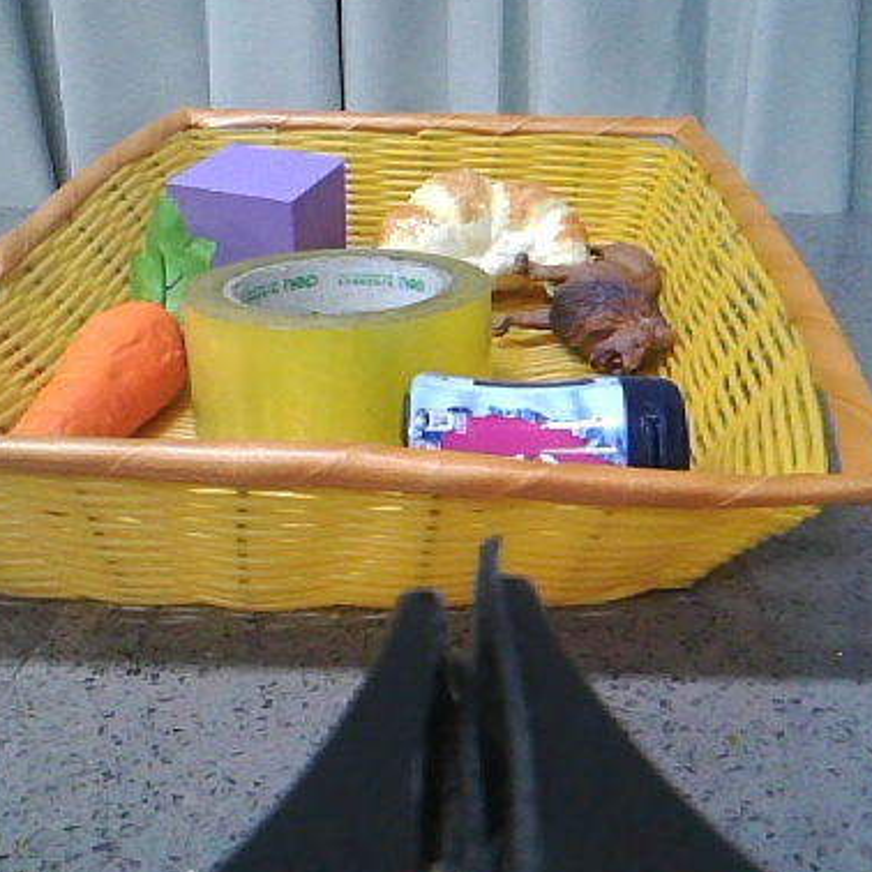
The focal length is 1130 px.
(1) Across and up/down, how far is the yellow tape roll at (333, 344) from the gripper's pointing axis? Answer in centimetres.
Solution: The sideways and vertical offset from the gripper's axis to the yellow tape roll at (333, 344) is 4.1 cm to the left and 5.0 cm down.
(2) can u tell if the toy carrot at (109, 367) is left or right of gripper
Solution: left
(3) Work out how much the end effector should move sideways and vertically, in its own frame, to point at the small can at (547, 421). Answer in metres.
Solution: In the tool frame, pointing the fingers straight at the small can at (547, 421) calls for a shift of 0.023 m to the right and 0.053 m down.
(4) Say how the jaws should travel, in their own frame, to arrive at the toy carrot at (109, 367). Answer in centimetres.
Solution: In the tool frame, the offset from the fingertips to the toy carrot at (109, 367) is 12.0 cm to the left, 6.6 cm down and 26.3 cm forward.
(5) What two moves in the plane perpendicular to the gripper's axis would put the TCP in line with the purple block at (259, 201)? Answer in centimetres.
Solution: Aligning the claw with the purple block at (259, 201) in the end effector's frame takes 8.6 cm to the left and 3.4 cm down.
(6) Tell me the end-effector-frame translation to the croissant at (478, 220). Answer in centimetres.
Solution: The hand-frame displacement from the fingertips to the croissant at (478, 220) is 0.8 cm to the right, 4.8 cm down and 40.3 cm forward.
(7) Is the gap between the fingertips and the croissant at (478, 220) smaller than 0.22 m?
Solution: no
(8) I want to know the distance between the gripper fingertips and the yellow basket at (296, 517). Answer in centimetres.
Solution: The yellow basket at (296, 517) is 15.6 cm away.
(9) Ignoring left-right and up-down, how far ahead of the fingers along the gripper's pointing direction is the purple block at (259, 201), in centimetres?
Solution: That'd be 37.8 cm.
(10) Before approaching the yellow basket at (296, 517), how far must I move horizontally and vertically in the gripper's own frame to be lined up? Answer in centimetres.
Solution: To line the gripper up with the yellow basket at (296, 517) in its own frame, it should move 4.0 cm to the left and 5.7 cm down.
